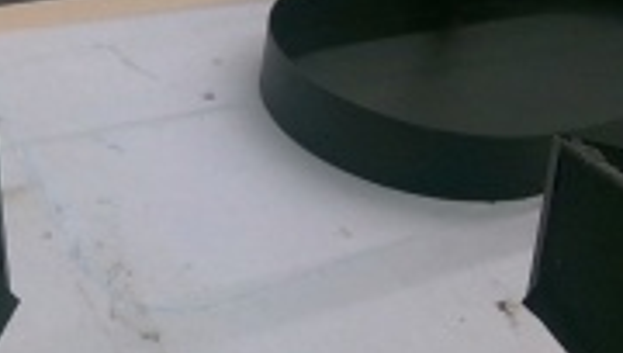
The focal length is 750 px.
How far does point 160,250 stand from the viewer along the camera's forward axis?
24.9cm

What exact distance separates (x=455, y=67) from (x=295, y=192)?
14.2 cm

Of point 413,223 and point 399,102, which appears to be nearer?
point 413,223

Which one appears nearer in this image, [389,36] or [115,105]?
[115,105]

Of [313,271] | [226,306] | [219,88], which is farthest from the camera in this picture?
[219,88]

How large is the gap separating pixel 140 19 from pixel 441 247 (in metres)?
0.209

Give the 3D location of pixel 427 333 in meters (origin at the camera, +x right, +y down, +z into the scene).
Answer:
(0.035, 0.049, 0.239)

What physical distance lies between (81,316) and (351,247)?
0.317 feet

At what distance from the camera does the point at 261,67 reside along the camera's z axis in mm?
341

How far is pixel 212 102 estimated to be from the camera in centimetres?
33.3

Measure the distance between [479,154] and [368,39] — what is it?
0.135m

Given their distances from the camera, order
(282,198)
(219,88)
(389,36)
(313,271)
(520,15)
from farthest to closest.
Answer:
(520,15)
(389,36)
(219,88)
(282,198)
(313,271)

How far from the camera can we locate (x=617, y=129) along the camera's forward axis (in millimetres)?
311

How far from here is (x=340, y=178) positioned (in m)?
0.299

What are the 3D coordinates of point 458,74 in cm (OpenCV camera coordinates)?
(7.1, -5.0, 38.4)

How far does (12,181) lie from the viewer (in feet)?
0.874

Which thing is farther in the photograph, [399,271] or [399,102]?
[399,102]

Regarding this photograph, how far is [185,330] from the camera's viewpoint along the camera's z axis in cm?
22.3

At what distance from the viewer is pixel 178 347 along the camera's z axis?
0.713ft

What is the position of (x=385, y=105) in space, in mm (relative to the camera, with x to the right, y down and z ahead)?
(32, -32, 348)

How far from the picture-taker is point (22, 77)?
0.326 m

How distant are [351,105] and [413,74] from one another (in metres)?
0.099

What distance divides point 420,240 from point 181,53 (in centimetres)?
15.9
